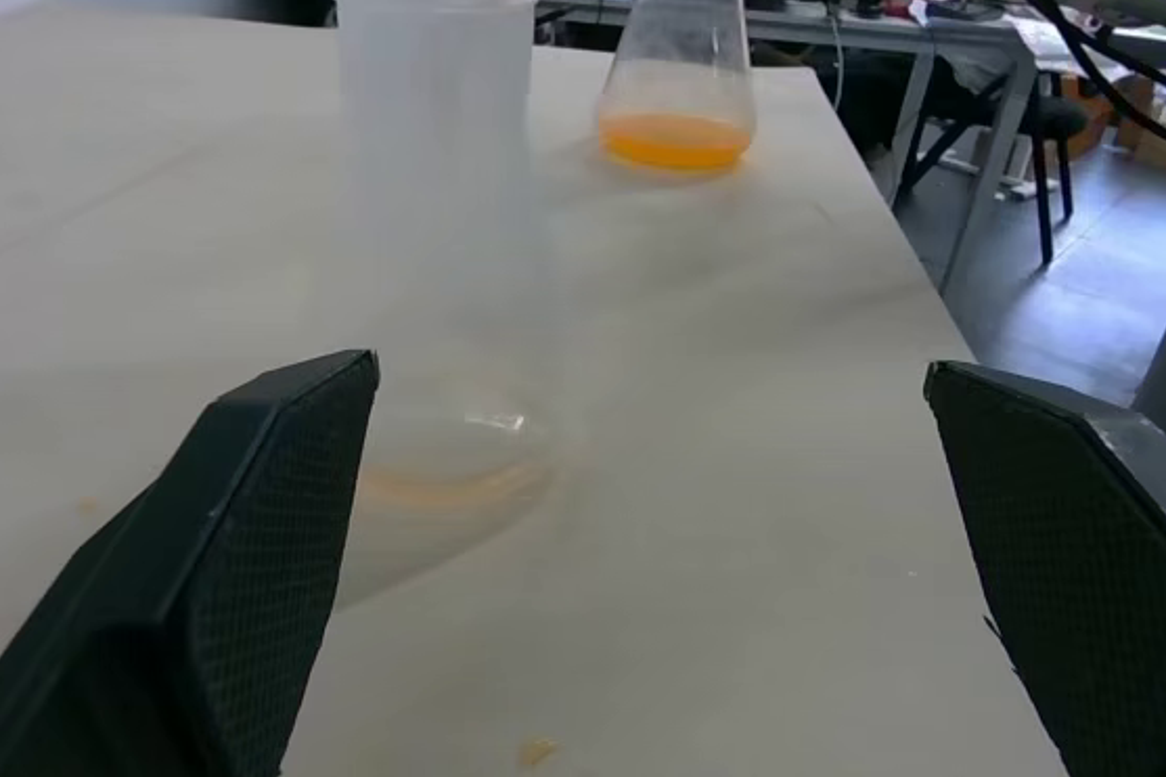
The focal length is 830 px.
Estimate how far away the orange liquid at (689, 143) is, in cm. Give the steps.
Real size ~ 8.2 cm
Edges: (602, 134), (746, 150)
Size in the image = sqrt((746 - 602)**2 + (150 - 134)**2) = 145 px
Depth = focal length * real size / size in the image = 830 * 8.2 / 145 = 46.9 cm
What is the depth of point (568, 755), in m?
0.151
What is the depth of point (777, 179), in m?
0.482
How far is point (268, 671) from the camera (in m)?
0.068
